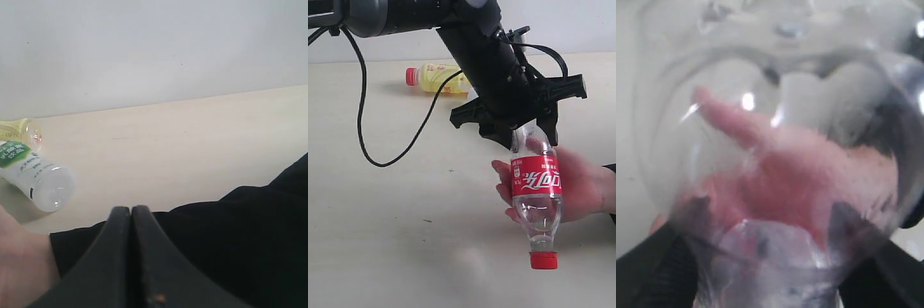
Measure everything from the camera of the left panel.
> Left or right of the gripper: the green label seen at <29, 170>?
The answer is left.
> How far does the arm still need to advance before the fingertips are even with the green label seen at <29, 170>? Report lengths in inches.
Estimated 10.3 inches.
